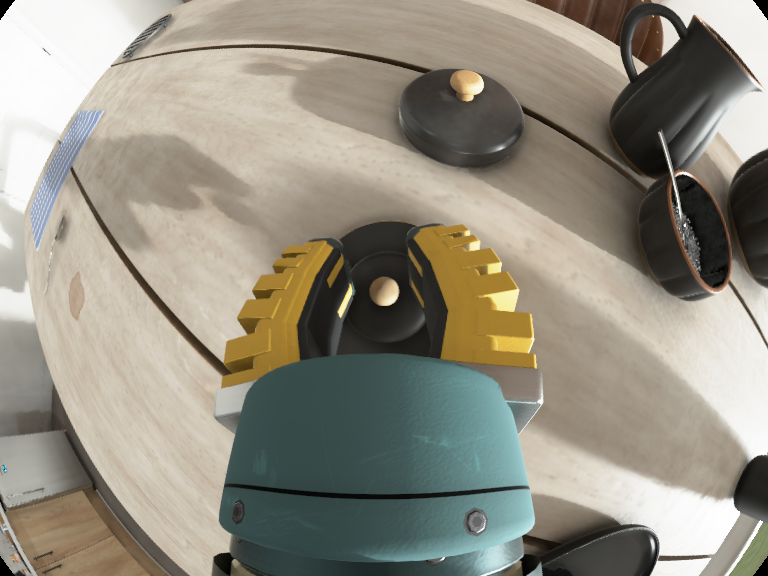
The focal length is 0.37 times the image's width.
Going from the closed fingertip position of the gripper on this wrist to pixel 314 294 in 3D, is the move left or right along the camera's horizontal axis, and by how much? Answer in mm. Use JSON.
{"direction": "left", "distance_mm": 21}

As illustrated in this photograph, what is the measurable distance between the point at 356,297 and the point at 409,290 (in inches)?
1.12

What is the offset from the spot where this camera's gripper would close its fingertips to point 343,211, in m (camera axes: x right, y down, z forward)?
(-0.023, -0.044, 0.056)

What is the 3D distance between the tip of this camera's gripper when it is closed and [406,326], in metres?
0.04

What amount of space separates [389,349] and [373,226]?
0.233 ft

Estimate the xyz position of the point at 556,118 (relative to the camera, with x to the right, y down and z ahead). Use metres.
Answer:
(0.142, -0.139, 0.172)

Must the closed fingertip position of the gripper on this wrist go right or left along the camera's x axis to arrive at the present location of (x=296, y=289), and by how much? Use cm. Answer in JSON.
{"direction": "left", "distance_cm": 2.7}

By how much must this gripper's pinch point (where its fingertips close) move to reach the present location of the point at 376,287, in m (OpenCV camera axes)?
(-0.001, 0.005, 0.016)

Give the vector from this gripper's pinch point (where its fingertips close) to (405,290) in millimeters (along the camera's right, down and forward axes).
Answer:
(14, 6, 29)

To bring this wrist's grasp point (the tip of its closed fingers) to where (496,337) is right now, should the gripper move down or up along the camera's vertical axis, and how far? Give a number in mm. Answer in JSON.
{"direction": "down", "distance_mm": 17}

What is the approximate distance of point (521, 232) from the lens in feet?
0.53

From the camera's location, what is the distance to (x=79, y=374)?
0.605 feet

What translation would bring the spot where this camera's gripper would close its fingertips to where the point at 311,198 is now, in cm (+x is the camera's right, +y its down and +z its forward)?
(-4.6, -5.5, 6.1)

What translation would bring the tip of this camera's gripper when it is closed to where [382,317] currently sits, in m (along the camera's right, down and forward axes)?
(0.002, 0.020, 0.028)

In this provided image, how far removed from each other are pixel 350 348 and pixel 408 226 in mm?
77

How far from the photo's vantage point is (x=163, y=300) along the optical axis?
181mm

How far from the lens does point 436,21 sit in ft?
0.68

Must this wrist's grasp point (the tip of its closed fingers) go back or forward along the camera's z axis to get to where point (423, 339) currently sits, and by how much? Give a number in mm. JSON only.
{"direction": "forward", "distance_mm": 31}

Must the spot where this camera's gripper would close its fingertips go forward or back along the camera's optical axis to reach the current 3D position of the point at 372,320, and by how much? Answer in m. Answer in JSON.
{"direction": "forward", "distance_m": 0.029}

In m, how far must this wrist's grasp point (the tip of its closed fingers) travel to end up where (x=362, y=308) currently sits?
0.04
